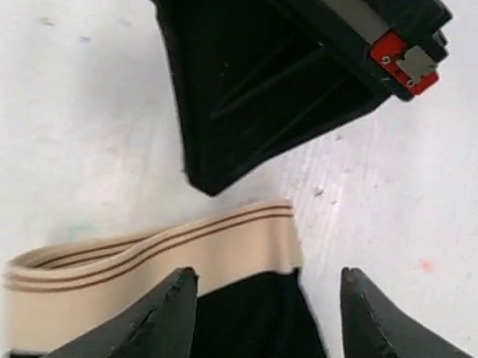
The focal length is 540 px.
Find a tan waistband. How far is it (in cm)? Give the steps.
Pixel: (72, 287)
Endpoints: (8, 307), (300, 247)
Size in the image = √((300 − 8)² + (307 − 247)²) = 298 px
Physical size ≈ 13.6 cm
Depth = focal length × physical size ÷ size in the image = 540 × 13.6 ÷ 298 = 24.6 cm
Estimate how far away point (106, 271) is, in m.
0.236
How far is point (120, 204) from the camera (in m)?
0.261
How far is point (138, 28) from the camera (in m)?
0.269
